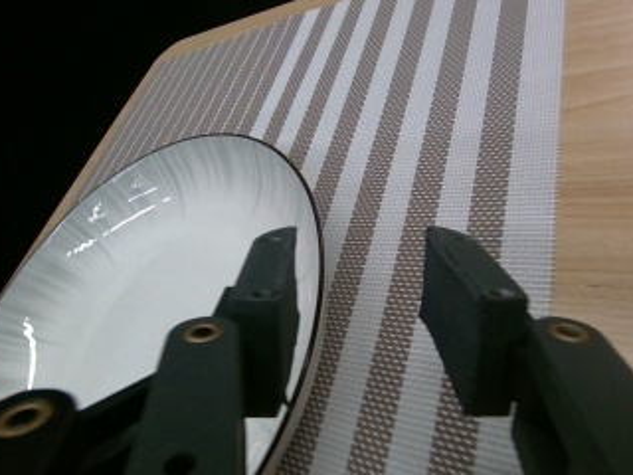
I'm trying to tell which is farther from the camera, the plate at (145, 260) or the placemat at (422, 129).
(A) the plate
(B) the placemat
(A)
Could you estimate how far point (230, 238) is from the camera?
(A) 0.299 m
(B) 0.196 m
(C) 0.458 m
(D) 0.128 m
(B)
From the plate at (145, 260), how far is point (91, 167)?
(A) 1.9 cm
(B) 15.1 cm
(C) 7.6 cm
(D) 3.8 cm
(B)
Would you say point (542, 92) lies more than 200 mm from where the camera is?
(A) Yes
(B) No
(B)
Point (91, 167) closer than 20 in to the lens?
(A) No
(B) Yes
(B)
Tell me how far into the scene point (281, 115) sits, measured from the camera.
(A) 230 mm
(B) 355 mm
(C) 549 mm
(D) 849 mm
(A)
